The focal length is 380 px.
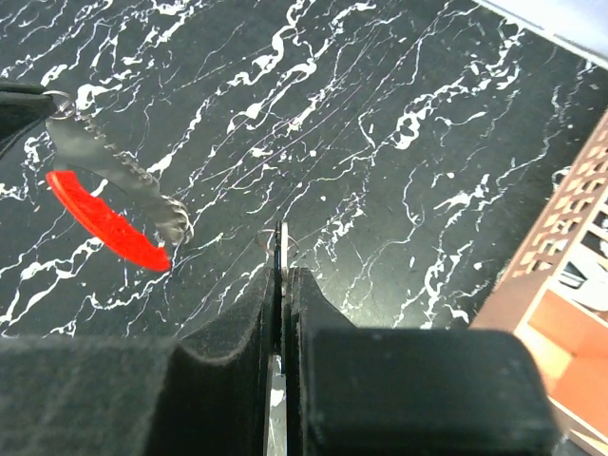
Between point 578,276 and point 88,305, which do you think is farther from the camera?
point 88,305

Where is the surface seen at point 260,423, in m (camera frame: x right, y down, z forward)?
(-0.009, 0.040, 0.077)

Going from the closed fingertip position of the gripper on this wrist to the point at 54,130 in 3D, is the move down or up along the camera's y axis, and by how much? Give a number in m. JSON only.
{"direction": "up", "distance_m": 0.081}

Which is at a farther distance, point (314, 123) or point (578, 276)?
point (314, 123)

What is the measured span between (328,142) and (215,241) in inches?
5.89

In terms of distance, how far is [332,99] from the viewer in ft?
1.280

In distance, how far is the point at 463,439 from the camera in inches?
1.14

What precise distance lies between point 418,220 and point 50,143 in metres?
0.389

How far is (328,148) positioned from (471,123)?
147mm

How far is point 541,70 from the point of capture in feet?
1.266

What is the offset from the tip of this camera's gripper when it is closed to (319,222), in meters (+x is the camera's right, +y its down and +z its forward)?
(0.022, -0.025, 0.208)

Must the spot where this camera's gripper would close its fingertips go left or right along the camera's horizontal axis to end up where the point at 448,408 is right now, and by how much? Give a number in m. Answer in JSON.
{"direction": "right", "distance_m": 0.020}

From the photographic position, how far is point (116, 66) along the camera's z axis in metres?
0.415

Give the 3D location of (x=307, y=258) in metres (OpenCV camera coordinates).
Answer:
(0.002, 0.025, 0.349)

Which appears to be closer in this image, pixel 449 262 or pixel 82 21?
pixel 449 262

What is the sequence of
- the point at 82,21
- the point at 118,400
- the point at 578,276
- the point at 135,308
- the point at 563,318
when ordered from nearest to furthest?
the point at 118,400
the point at 563,318
the point at 578,276
the point at 135,308
the point at 82,21

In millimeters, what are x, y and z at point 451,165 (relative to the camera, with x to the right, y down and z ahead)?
(144, -64, 365)

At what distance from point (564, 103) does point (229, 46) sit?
1.176ft

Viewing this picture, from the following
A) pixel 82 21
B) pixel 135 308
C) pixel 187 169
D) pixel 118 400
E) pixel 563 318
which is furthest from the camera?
pixel 82 21

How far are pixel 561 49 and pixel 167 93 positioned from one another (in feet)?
1.388

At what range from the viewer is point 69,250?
363mm

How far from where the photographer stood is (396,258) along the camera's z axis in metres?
0.345

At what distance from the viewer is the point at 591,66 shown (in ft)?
1.260

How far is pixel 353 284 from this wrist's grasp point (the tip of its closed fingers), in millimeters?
201

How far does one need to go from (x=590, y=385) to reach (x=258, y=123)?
0.361 m

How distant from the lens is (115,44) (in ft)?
1.386

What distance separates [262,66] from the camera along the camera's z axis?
40.5 centimetres
